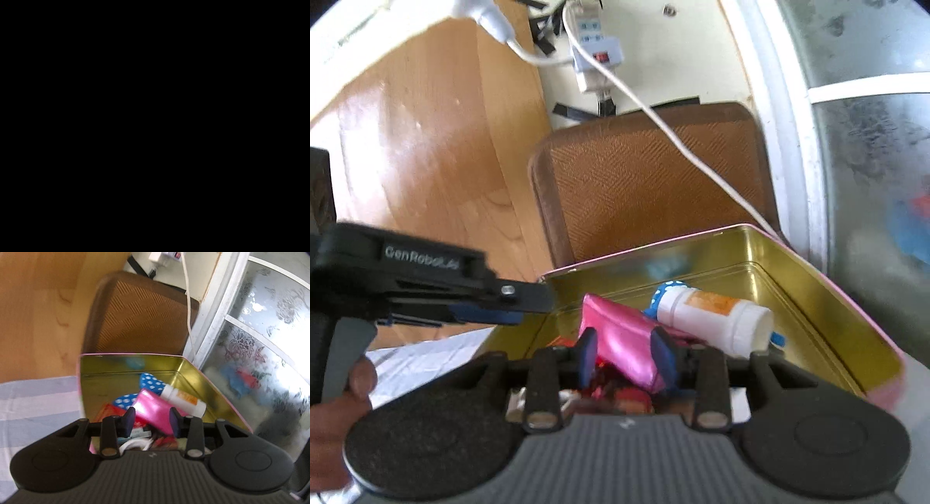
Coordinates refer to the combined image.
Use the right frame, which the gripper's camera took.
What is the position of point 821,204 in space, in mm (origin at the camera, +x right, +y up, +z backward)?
(311, 101, -378)

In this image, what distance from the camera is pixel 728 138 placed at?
0.39 m

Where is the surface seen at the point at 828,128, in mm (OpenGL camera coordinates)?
(296, 205, -311)

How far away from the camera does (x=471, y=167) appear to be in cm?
36.0

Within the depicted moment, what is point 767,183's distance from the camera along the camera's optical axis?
421 mm

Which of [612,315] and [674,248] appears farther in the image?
[674,248]

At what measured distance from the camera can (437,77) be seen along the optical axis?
29.8 cm

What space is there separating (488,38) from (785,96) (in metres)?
0.47

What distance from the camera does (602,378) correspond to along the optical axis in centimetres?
21.8

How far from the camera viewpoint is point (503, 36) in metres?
0.24

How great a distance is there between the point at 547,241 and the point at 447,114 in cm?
25.8

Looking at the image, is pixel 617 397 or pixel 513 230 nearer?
pixel 617 397

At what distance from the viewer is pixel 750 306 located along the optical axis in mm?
218

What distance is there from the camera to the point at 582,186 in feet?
1.26

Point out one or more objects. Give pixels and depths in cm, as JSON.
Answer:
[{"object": "white power strip", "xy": [598, 56], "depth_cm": 29.1}]

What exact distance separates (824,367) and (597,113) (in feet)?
1.36

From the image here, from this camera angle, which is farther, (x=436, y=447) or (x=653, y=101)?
(x=653, y=101)

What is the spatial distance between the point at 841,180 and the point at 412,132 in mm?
658
